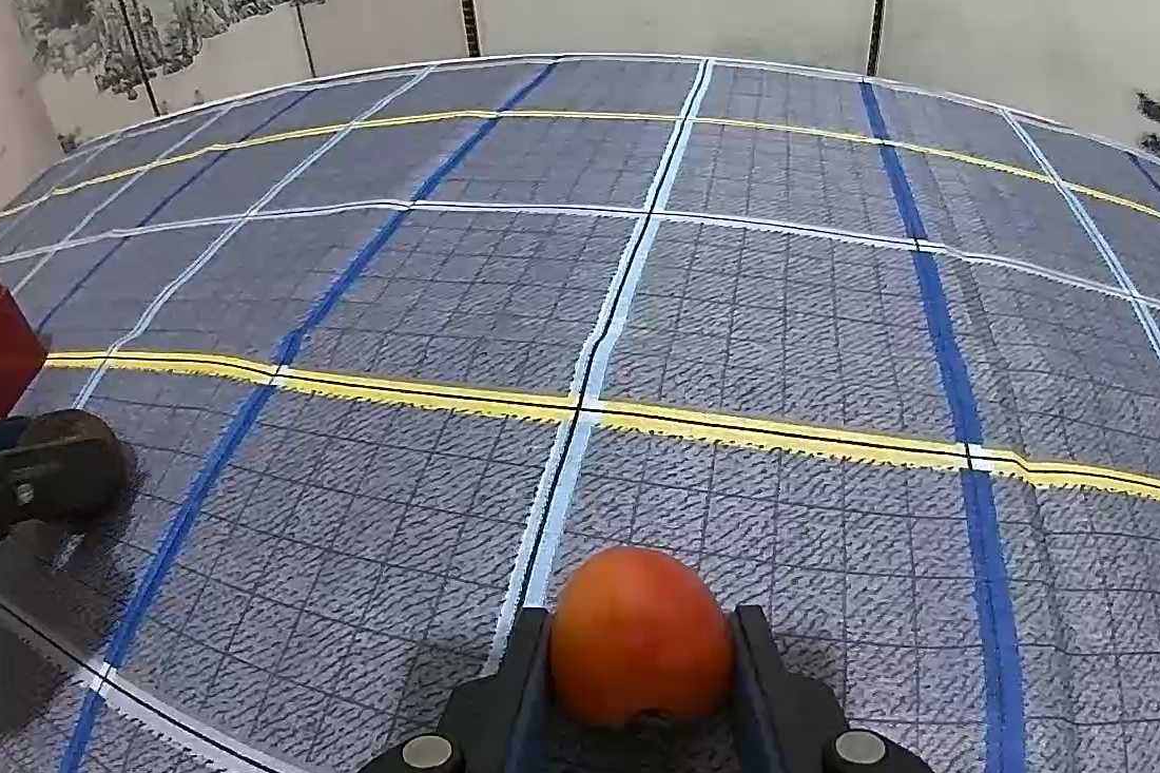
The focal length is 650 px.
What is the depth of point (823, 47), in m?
0.617
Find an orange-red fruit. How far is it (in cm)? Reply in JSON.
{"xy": [638, 637], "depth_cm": 9.8}
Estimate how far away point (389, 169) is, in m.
0.282
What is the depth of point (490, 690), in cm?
9.1
